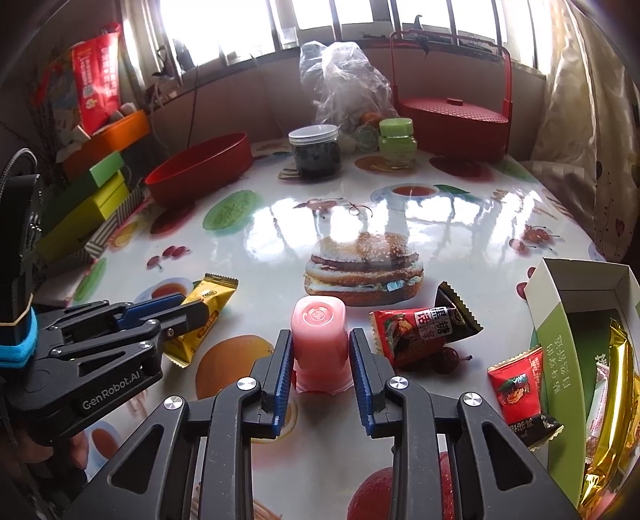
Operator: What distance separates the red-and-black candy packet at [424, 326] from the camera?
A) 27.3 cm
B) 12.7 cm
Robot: B
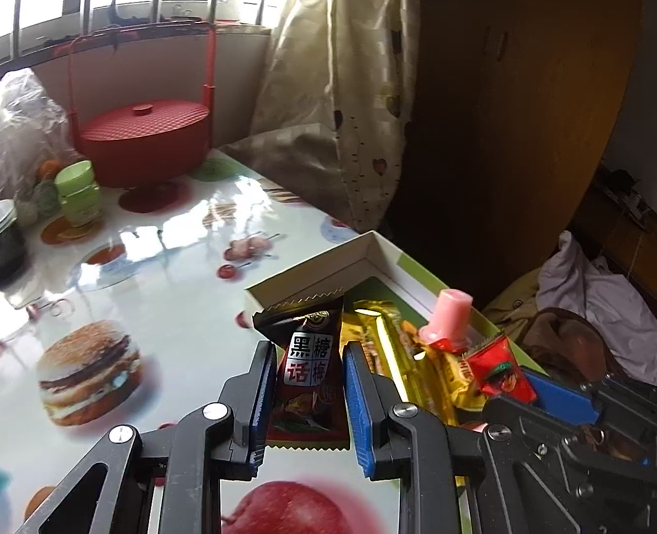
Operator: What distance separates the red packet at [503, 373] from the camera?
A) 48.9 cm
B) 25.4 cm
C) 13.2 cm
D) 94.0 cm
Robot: C
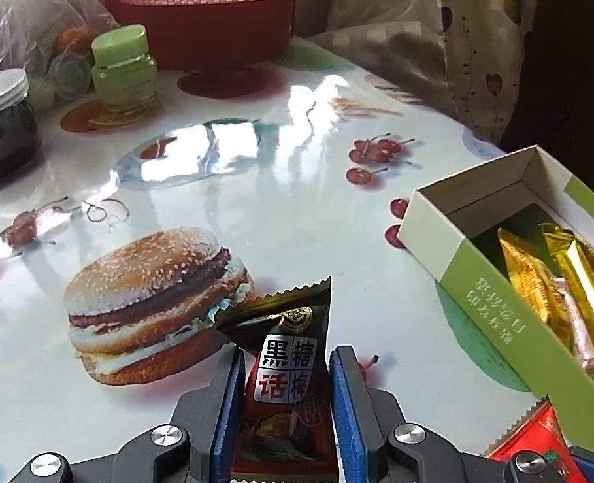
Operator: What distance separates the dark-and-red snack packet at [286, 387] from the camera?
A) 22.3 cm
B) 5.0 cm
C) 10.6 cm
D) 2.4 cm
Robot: C
